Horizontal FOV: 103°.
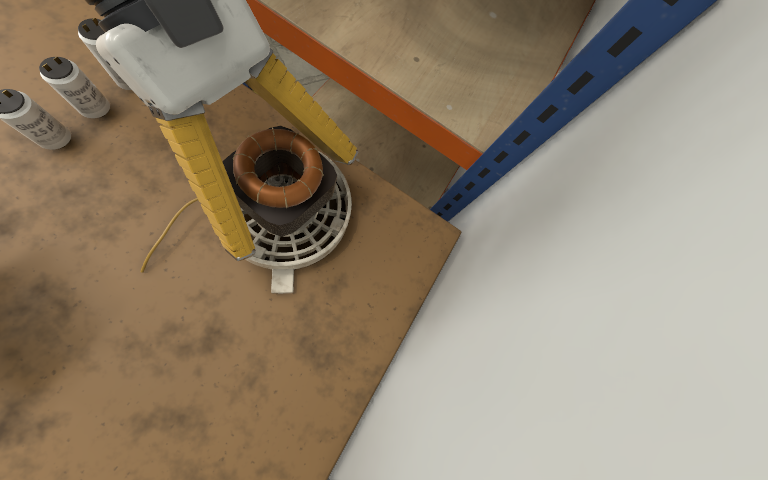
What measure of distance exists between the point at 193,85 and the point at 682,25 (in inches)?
12.20

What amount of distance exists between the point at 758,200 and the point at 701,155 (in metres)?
0.040

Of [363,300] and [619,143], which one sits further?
[363,300]

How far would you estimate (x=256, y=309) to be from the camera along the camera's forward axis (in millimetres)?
320

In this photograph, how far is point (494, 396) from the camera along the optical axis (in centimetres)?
15.1

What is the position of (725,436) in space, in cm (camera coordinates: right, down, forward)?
(7.8, 4.5, 7.0)

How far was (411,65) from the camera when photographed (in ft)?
1.272

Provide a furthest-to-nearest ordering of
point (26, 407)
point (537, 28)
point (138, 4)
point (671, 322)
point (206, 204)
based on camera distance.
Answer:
point (537, 28) → point (26, 407) → point (206, 204) → point (138, 4) → point (671, 322)

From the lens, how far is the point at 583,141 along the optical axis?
0.772 ft

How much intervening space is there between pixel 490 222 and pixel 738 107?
206 millimetres

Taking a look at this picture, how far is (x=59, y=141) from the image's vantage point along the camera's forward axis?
31.5 cm

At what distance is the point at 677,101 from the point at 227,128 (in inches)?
15.86

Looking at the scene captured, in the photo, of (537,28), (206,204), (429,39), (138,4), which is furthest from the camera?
(537,28)

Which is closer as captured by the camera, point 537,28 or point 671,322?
point 671,322

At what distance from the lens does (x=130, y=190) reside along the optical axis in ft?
1.070

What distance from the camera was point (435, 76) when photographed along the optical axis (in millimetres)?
391

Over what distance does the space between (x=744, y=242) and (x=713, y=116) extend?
0.075m

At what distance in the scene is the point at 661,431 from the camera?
0.267 ft

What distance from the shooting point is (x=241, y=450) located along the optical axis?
0.284m

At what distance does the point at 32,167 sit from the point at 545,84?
610 mm

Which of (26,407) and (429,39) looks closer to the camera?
(26,407)

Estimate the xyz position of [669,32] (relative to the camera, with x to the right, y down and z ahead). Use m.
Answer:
(0.186, -0.135, 0.201)

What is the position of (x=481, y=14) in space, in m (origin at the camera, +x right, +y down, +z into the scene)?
(0.140, -0.323, 0.443)
